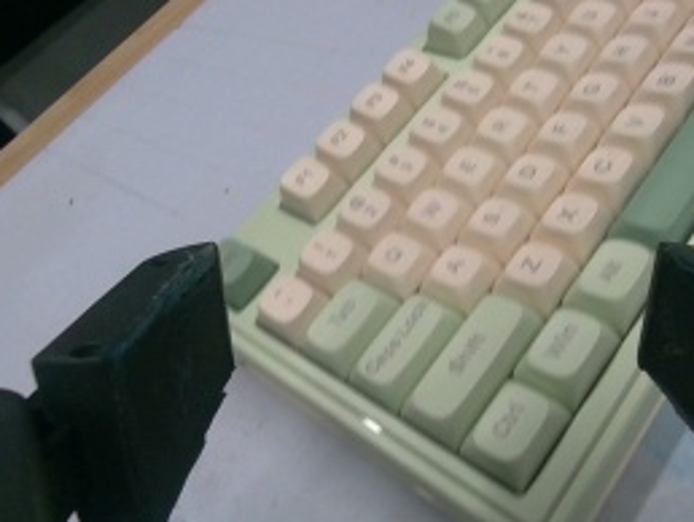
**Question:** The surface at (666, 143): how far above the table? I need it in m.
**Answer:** about 0.024 m

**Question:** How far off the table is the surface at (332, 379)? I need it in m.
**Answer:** about 0.025 m

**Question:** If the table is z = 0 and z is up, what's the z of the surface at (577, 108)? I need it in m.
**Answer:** about 0.029 m

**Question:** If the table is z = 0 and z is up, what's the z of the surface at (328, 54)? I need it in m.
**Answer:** about 0.000 m

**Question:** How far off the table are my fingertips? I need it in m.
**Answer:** about 0.070 m

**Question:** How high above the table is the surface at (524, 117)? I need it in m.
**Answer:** about 0.031 m

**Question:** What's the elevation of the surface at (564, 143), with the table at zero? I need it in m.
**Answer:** about 0.031 m

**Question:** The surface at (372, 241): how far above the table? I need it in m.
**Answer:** about 0.030 m

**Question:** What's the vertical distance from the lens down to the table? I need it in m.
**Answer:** about 0.154 m

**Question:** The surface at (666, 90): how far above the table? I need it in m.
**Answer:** about 0.030 m

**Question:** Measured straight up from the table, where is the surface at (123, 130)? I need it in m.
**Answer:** about 0.000 m

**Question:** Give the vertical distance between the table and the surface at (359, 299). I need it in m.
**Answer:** about 0.032 m

